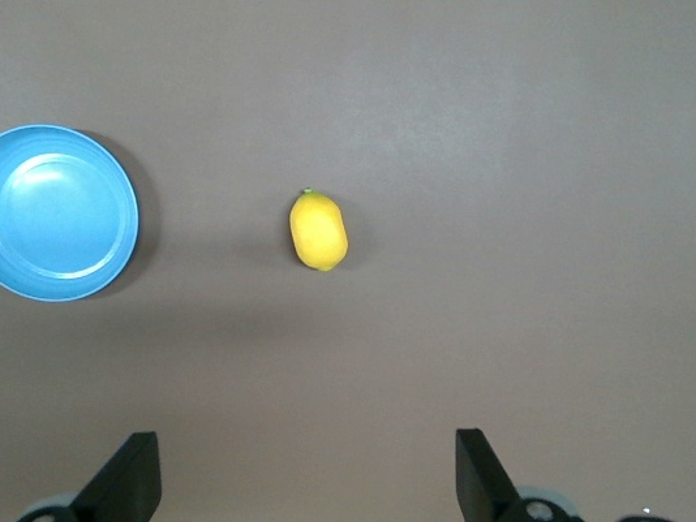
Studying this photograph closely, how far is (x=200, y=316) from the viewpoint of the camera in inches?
23.91

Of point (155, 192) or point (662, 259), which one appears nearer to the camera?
point (155, 192)

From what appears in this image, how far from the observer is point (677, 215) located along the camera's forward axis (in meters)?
0.611

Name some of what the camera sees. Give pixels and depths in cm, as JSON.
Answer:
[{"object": "blue plate", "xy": [50, 212], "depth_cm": 57.0}]

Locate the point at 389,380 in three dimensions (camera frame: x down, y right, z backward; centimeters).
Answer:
(14.9, 5.1, -63.2)

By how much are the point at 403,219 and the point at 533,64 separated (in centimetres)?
23.0

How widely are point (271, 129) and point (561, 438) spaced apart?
0.532m

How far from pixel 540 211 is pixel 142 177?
0.468 meters

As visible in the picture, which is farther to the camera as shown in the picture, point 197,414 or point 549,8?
point 197,414

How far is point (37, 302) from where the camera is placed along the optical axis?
0.595 metres

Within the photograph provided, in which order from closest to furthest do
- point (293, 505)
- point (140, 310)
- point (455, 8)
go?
point (455, 8)
point (140, 310)
point (293, 505)

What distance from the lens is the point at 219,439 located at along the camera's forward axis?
2.086 feet

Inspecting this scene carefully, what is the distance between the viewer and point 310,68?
0.563 m

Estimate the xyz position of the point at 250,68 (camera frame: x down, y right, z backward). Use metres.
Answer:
(-0.217, -0.109, -0.560)

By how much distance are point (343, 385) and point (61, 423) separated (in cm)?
35.5

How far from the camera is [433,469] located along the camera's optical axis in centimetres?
65.6

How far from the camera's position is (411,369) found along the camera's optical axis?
0.630m

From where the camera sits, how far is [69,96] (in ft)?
1.826
